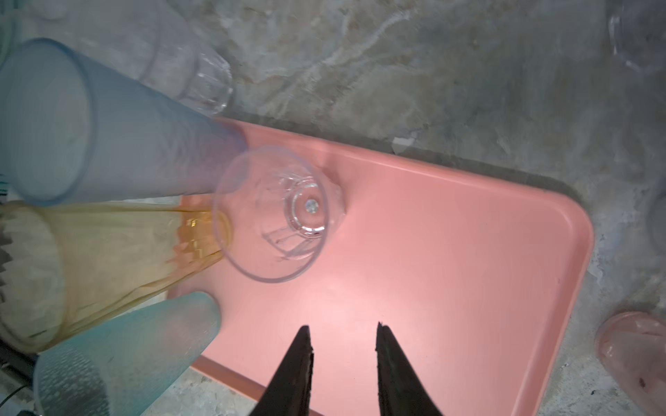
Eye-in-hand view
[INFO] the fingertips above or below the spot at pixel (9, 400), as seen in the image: above
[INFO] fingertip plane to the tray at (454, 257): 10.9 cm
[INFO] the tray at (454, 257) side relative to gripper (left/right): right
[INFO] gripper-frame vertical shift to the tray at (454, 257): 4.6 cm down
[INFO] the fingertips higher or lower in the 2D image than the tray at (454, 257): lower
